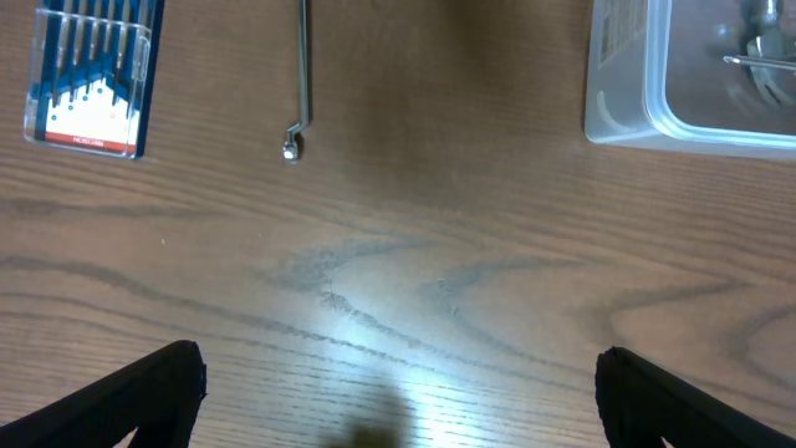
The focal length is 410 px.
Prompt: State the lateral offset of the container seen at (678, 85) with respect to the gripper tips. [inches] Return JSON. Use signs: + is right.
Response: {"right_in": 7.3}

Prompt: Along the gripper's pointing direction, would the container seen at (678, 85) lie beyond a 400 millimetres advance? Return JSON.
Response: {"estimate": false}

